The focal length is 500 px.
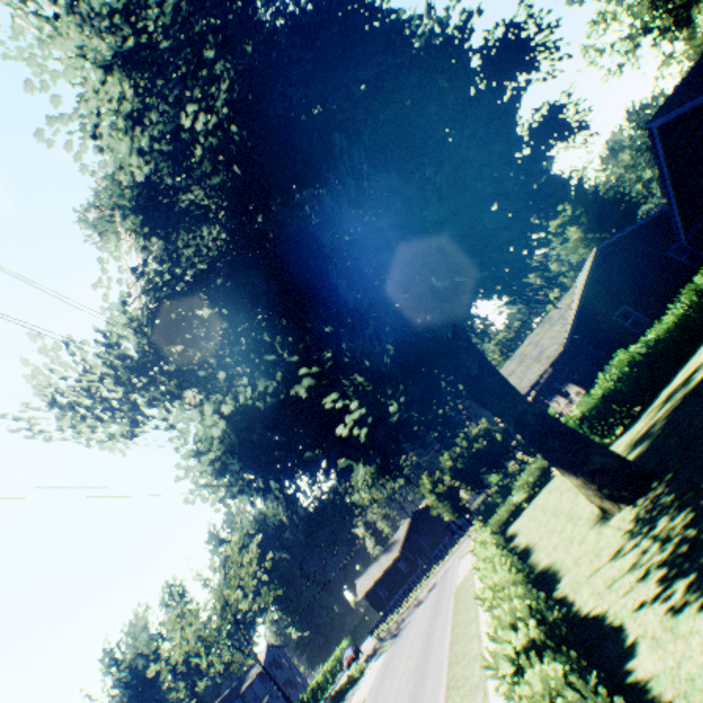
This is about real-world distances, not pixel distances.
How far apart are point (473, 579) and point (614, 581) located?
67.3 ft

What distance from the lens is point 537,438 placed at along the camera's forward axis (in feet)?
59.5

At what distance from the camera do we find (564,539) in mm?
20821

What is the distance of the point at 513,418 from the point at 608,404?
11.5 meters

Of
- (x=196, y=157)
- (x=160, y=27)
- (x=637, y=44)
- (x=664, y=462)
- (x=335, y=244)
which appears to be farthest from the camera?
(x=637, y=44)

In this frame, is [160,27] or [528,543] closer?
[160,27]

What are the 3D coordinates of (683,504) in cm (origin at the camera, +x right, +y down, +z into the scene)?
(766, 348, 1322)

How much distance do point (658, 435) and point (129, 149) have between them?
66.0 ft

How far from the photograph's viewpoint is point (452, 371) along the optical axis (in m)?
14.2

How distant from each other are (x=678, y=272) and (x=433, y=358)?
24.7m

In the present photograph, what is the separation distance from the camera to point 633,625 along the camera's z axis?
10884mm

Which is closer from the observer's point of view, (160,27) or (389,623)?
(160,27)

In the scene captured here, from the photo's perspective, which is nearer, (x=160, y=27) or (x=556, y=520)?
(x=160, y=27)

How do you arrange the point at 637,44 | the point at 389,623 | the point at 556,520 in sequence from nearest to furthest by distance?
1. the point at 556,520
2. the point at 637,44
3. the point at 389,623

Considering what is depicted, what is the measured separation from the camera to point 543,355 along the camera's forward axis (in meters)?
32.3

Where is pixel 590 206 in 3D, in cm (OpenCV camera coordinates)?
(1984, -1252, 4419)

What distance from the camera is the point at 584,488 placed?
1774 centimetres

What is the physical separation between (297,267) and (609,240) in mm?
27253

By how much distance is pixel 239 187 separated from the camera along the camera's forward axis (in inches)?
454

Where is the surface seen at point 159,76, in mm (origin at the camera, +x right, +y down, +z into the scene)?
(-4782, -6863, 11427)

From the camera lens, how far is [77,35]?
928 centimetres

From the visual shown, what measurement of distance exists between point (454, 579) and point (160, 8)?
41550 millimetres

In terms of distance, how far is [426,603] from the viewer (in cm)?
4649
